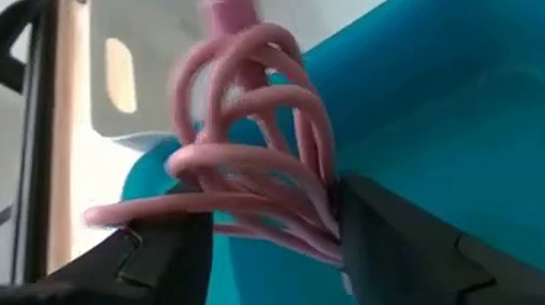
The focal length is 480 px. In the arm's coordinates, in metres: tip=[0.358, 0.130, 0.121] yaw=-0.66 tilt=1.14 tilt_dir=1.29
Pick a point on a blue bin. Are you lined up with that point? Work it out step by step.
Blue bin: pixel (509, 113)
Going straight down, the gripper lands at: (282, 200)
Offset right in the image: about 0.044 m
Offset up in the image: about 0.070 m
Image right, in the arm's axes = (cos(yaw), sin(yaw)) = (cos(-0.66), sin(-0.66)) = (0.790, -0.613)
Image up, in the arm's axes = (-sin(yaw), cos(yaw)) = (0.613, 0.790)
Move = offset right * image right + offset up * image up = 0.044 * (0.790, -0.613) + 0.070 * (0.613, 0.790) = (0.078, 0.028) m
Goal = tip + move = (0.358, 0.130) + (0.078, 0.028) = (0.436, 0.158) m
Length of the move = sqrt(0.078^2 + 0.028^2) = 0.083 m
Lined up (within 0.02 m)? 0.083 >= 0.02, so no
